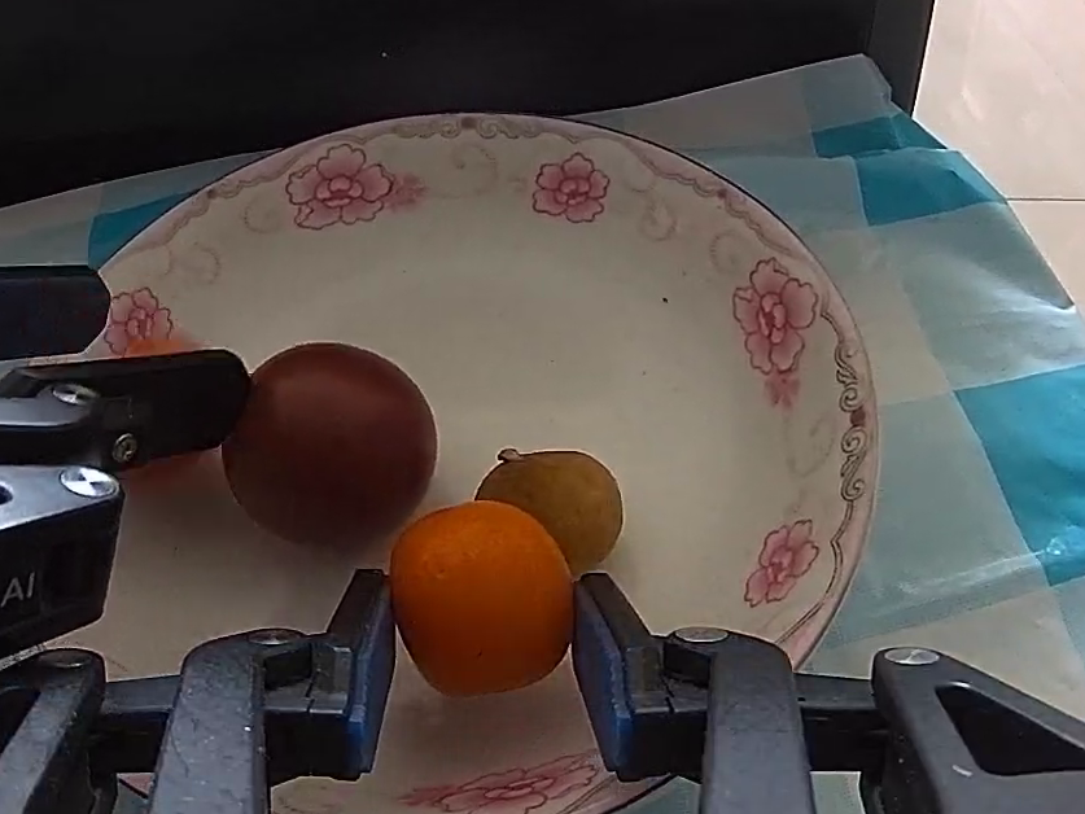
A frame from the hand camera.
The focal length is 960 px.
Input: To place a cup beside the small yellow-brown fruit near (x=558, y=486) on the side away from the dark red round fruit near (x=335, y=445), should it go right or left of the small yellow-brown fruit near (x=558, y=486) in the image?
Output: right
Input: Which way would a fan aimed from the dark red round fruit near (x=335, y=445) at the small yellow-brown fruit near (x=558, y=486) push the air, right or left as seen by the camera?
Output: right
